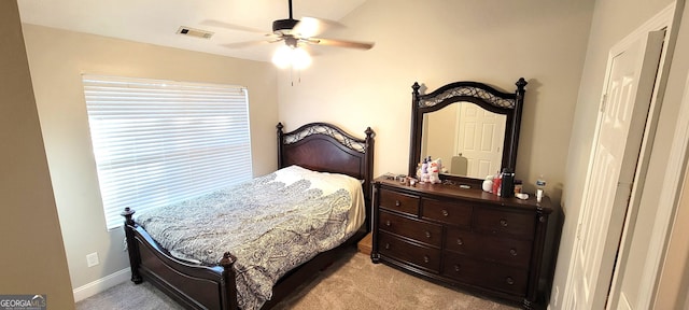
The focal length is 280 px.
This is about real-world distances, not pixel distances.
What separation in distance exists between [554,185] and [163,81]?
3.82 metres

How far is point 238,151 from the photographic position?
3.64 meters

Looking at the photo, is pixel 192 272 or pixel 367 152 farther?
pixel 367 152

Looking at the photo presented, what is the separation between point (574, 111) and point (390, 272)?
7.09ft

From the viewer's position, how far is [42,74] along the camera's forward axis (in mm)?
2084

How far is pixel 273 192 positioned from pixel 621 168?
280cm

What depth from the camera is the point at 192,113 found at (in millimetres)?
3090

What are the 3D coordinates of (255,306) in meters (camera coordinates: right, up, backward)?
(-0.61, -1.03, -1.88)

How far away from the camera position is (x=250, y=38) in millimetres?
3059

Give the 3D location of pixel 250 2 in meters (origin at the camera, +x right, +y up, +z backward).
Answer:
(-0.86, 1.40, -2.53)

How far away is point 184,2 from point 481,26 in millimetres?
2589

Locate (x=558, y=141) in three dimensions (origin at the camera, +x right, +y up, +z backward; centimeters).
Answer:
(182, 11, -234)

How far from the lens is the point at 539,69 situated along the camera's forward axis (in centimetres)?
233

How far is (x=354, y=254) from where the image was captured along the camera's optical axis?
3127 millimetres

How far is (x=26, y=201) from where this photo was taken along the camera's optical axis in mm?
727

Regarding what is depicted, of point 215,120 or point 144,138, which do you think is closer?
point 144,138

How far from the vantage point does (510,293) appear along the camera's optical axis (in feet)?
7.58

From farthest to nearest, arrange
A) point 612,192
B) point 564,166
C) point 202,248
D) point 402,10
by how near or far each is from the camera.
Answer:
1. point 402,10
2. point 564,166
3. point 202,248
4. point 612,192

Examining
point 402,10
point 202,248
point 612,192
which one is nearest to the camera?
point 612,192

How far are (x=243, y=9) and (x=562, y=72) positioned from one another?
2.82 metres

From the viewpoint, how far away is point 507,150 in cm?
250

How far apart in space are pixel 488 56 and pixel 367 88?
4.14 ft

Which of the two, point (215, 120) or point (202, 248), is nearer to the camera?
point (202, 248)
